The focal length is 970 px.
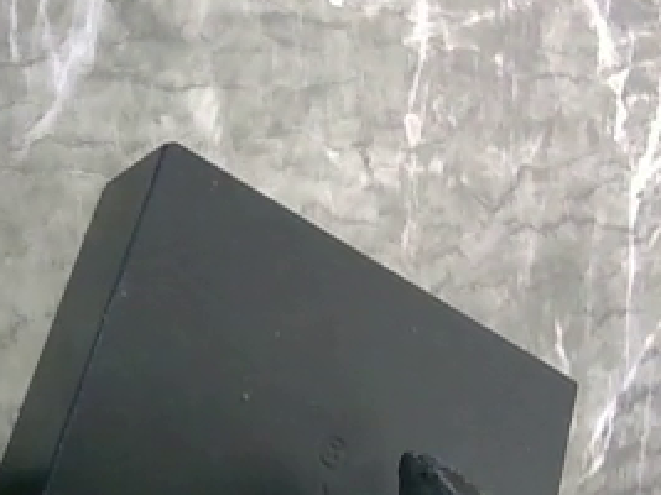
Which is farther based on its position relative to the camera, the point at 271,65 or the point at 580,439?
the point at 580,439

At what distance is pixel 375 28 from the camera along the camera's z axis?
223mm

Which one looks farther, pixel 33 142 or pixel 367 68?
pixel 367 68

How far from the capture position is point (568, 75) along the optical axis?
0.860 feet

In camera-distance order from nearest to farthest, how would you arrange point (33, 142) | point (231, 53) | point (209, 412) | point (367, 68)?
point (209, 412) → point (33, 142) → point (231, 53) → point (367, 68)

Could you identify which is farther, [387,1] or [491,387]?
[387,1]

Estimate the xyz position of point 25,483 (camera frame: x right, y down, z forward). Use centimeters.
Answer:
(-4.4, 3.4, 13.3)

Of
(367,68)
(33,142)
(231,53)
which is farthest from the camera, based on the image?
(367,68)

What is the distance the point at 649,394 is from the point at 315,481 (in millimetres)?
132

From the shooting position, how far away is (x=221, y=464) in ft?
0.47

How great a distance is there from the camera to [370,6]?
22.4 cm

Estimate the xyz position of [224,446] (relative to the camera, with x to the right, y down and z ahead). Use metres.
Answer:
(-0.016, 0.030, 0.144)

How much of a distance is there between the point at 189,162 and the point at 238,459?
4.7 cm

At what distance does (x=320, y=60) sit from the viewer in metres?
0.21

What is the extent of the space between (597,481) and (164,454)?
134 mm

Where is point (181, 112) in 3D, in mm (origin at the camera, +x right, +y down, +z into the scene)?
(-29, -25, 187)

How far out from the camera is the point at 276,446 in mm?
149

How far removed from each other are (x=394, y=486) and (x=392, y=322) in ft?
0.09

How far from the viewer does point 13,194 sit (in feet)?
0.53

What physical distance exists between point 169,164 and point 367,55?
82mm

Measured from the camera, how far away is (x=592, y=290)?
249mm

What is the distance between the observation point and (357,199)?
0.21 m

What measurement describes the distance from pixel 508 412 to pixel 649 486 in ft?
0.28
